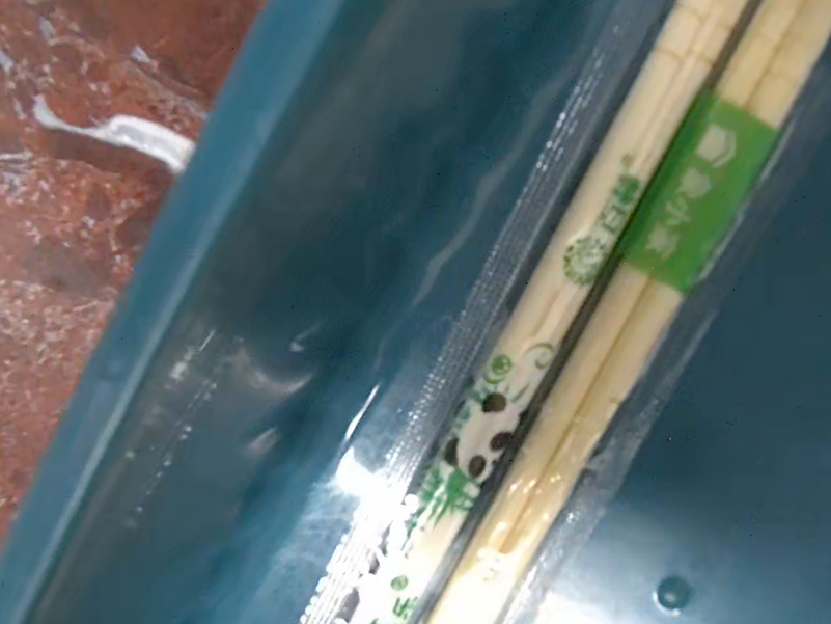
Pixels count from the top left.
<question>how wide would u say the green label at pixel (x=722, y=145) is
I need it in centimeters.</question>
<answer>1.4 cm</answer>
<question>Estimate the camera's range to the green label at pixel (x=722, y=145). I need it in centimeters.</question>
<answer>10.5 cm</answer>
